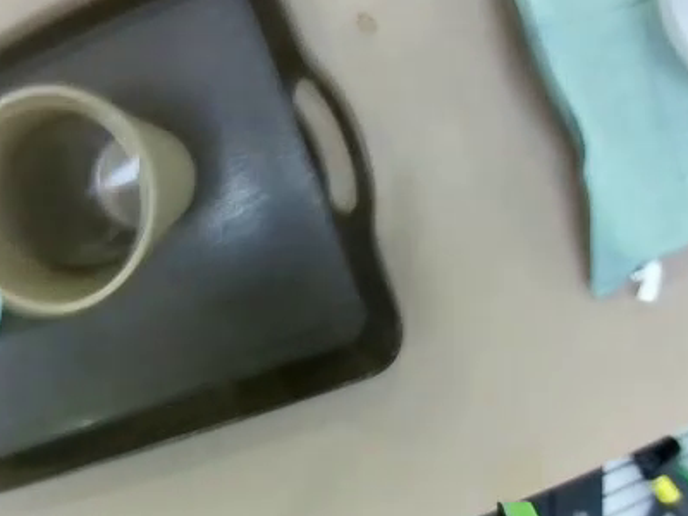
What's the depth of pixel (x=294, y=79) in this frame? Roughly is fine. 37 cm.
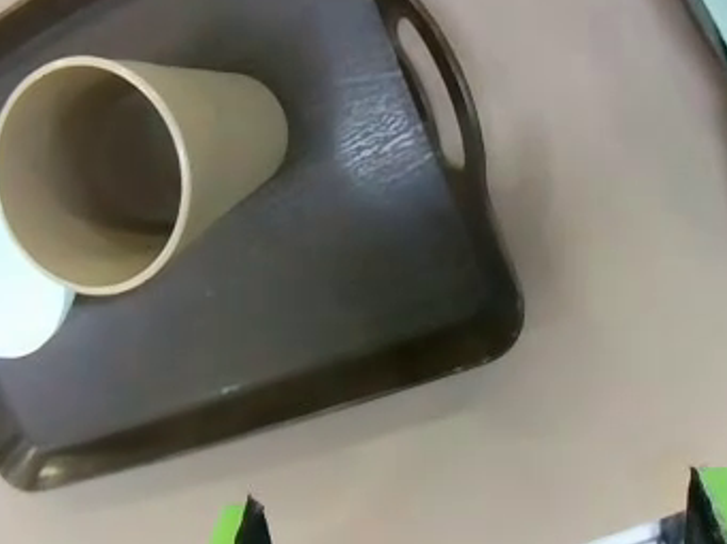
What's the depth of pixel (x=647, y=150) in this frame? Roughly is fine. 39 cm.
